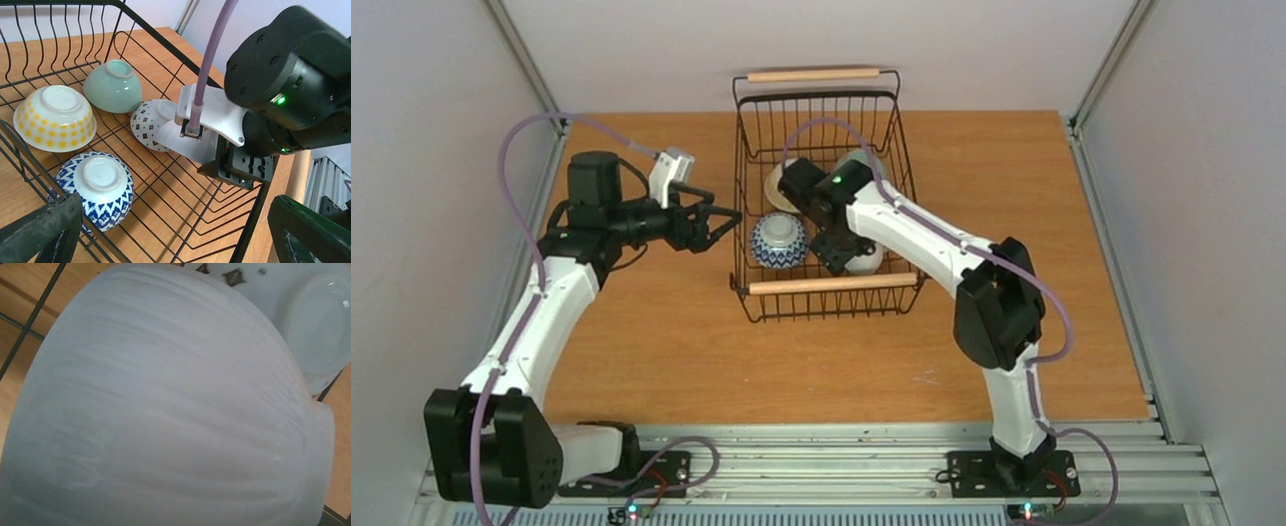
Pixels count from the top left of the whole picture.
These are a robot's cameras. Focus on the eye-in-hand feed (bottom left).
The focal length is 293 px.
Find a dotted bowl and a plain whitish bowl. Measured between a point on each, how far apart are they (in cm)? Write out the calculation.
Dotted bowl: at (297, 297), depth ≈ 12.1 cm
Plain whitish bowl: at (164, 438), depth ≈ 5.9 cm
Offset across the image ≈ 7.7 cm
Depth offset = 12.1 - 5.9 = 6.2 cm
Distance = √(offset across the image² + depth offset²) = √(7.7² + 6.2²) = 9.9 cm
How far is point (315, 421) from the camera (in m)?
0.074
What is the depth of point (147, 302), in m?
0.066
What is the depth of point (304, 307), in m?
0.124
